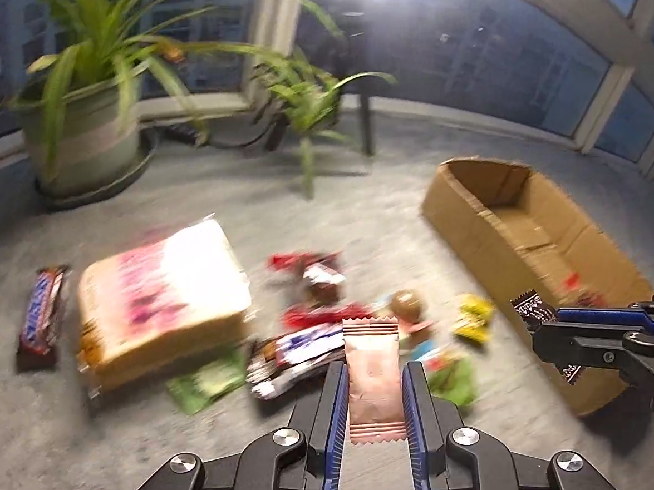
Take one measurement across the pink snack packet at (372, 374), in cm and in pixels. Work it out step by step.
True size ~ 4.6 cm
Endpoints: (368, 319), (378, 442)
Size in pixels = sqrt((378 - 368)**2 + (442 - 319)**2) = 123 px
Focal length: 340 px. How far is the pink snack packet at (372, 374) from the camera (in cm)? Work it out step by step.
Depth = focal length * true size / size in pixels = 340 * 4.6 / 123 = 12.7 cm
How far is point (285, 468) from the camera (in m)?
0.07
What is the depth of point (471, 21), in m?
0.43
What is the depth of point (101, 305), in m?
0.14
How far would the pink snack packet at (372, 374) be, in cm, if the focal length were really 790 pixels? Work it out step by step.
Depth = focal length * true size / size in pixels = 790 * 4.6 / 123 = 29.5 cm
